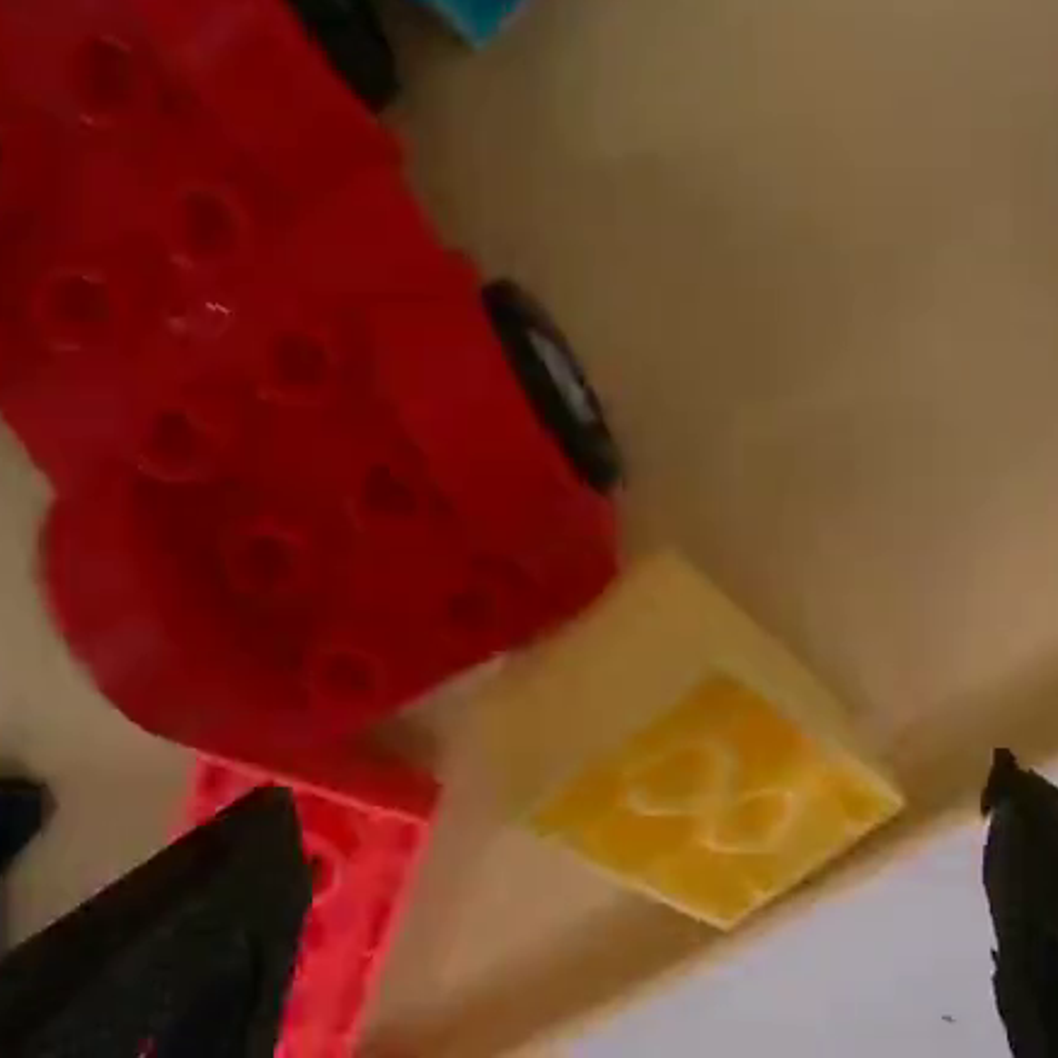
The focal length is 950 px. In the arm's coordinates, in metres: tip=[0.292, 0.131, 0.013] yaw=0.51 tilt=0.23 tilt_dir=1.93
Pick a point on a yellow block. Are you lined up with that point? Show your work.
Yellow block: pixel (693, 783)
Where the gripper would land: (643, 762)
Error right in the image ~ 0.006 m
Error up in the image ~ -0.005 m
Image right, in the arm's axes = (cos(yaw), sin(yaw)) = (cos(0.51), sin(0.51)) = (0.873, 0.488)
Image up, in the arm's axes = (-sin(yaw), cos(yaw)) = (-0.488, 0.873)
Move = error right * image right + error up * image up = 0.006 * (0.873, 0.488) + (-0.005) * (-0.488, 0.873) = (0.008, -0.001) m
Goal = tip + move = (0.292, 0.131) + (0.008, -0.001) = (0.300, 0.130) m
Distance to move = sqrt(0.008**2 + (-0.001)**2) = 0.008 m
Lined up (within 0.02 m)? 0.008 < 0.02, so yes
